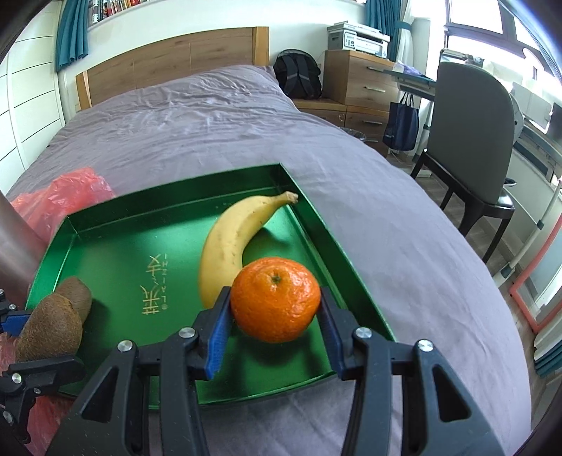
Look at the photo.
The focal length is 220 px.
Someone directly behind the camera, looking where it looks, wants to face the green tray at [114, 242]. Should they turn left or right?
Left.

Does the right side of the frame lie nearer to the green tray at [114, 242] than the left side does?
No.

